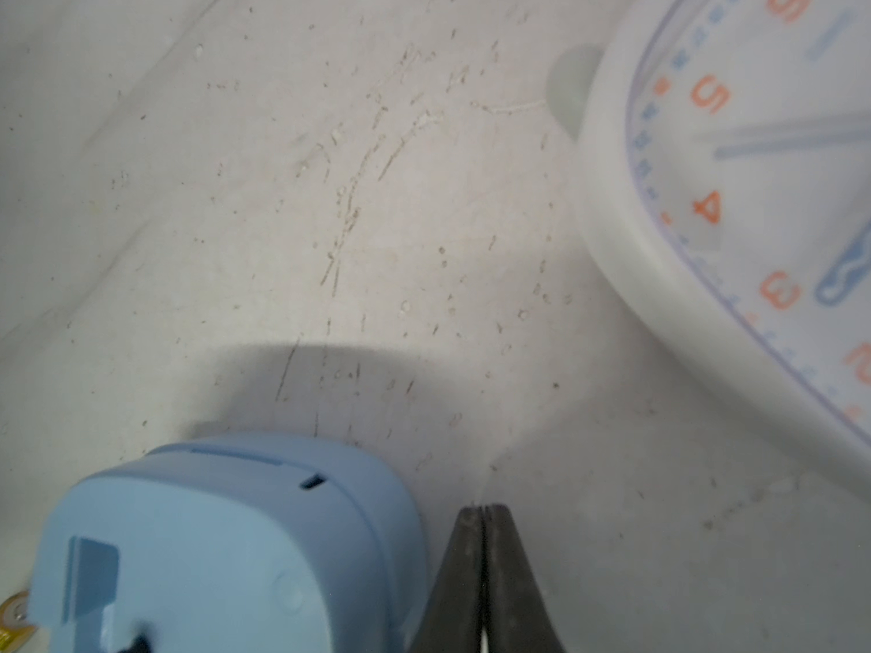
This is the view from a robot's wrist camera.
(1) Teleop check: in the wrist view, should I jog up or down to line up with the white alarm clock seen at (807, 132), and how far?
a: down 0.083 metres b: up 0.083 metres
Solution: b
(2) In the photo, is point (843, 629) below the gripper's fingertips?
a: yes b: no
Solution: a
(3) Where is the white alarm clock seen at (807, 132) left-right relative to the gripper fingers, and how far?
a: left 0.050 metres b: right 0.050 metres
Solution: b
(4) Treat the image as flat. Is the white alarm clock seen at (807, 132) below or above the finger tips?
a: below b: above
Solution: b
